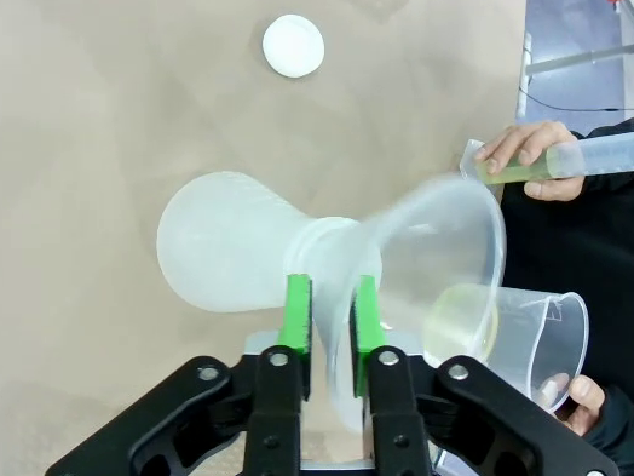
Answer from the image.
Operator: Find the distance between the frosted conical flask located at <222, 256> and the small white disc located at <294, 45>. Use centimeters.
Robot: about 18.6 centimeters
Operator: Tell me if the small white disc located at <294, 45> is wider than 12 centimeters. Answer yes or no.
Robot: no
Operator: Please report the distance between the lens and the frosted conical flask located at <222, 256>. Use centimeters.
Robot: about 33.0 centimeters
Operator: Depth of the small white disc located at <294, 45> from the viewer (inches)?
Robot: about 14.2 inches
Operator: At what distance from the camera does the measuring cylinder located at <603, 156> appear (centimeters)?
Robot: about 31.7 centimeters
